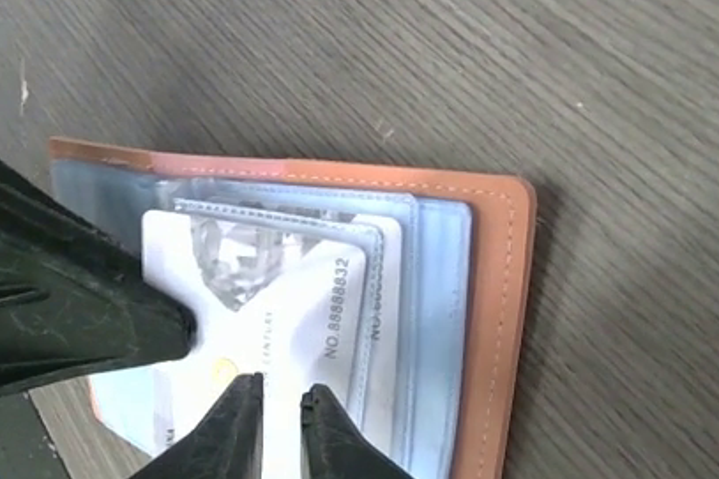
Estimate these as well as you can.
In this wrist-camera shot, is the card holder located at (504,202) to the right or the left of the white credit card located at (276,297)?
[A] left [B] right
B
in the picture, is the white credit card located at (276,297) down or up relative to the card holder located at (504,202)?
[A] down [B] up
A
